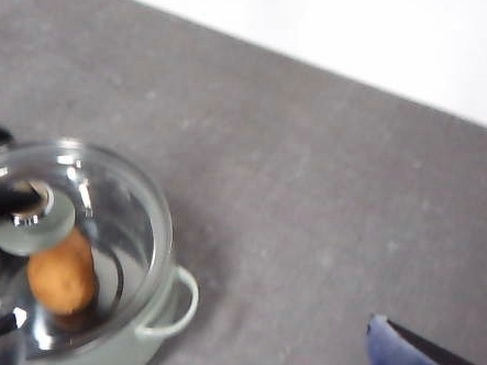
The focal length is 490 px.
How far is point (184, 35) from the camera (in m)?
0.848
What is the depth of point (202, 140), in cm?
70.7
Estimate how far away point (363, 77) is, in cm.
78.6
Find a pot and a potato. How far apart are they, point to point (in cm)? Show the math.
Pot: at (134, 353), depth ≈ 45.0 cm
Potato: at (64, 277), depth ≈ 46.8 cm
Gap in the image plane ≈ 9.6 cm
Depth gap = 46.8 - 45.0 = 1.8 cm
Distance = √(gap in the image plane² + depth gap²) = √(9.6² + 1.8²) = 9.8 cm
